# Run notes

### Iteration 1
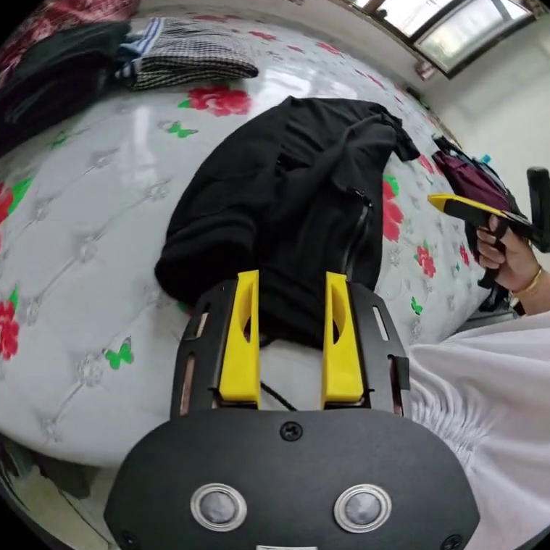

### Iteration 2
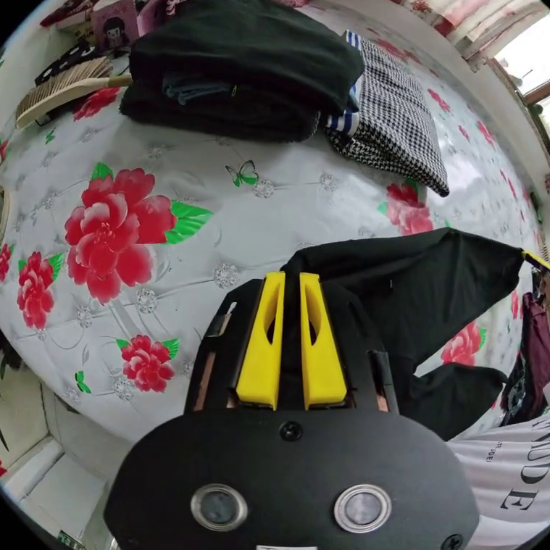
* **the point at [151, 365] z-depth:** 23.2 cm
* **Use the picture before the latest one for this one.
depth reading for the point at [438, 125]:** 108.4 cm
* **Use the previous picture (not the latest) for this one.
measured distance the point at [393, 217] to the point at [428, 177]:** 39.7 cm
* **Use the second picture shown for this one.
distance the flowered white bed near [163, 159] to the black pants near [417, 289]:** 49.0 cm
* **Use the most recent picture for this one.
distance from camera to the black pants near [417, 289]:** 32.1 cm
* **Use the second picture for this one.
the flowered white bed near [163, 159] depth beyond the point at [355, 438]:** 22.0 cm
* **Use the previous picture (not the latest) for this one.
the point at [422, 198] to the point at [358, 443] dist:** 62.1 cm
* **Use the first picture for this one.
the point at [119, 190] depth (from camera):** 21.0 cm
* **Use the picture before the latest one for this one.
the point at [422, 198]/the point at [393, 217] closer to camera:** the point at [393, 217]
